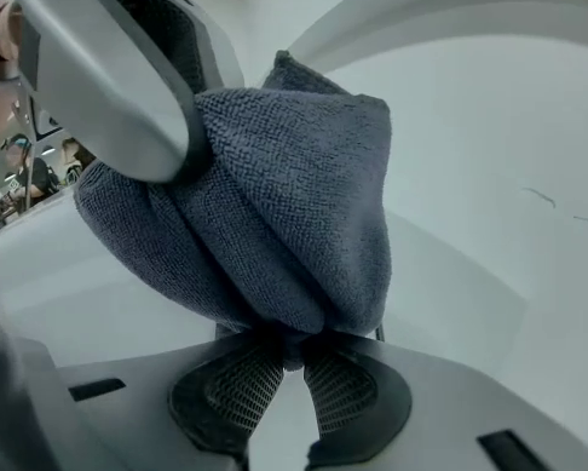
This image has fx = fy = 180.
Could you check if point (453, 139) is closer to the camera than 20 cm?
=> No
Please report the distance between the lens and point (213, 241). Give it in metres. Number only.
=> 0.070
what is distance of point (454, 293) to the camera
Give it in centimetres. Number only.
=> 31.0
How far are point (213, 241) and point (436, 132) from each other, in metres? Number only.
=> 0.597
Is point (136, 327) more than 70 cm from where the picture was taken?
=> No
